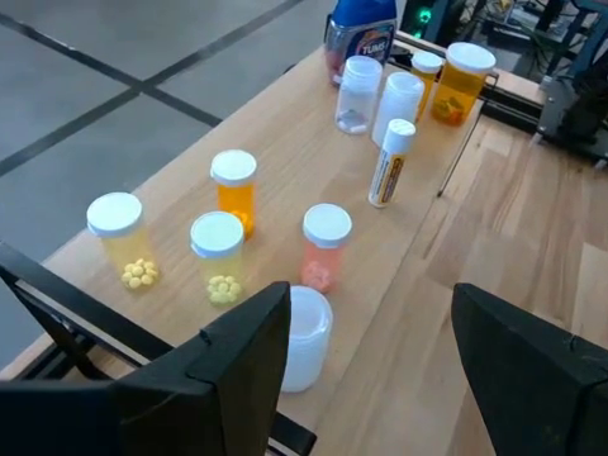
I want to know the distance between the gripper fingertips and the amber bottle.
33.1 cm
